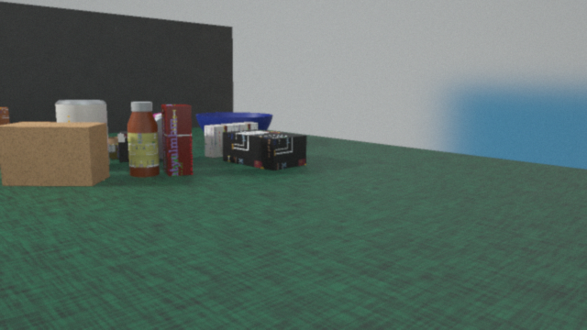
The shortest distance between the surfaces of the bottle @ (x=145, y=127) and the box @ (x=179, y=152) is 0.3 inches.
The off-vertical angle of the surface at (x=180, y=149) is 0 degrees.
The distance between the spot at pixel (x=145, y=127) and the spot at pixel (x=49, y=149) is 5.2 inches.
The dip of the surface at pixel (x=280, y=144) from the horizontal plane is 90 degrees.
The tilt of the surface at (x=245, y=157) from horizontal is 90 degrees.
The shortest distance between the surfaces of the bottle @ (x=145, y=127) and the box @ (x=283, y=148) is 5.6 inches.
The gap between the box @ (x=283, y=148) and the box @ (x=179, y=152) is 3.9 inches.
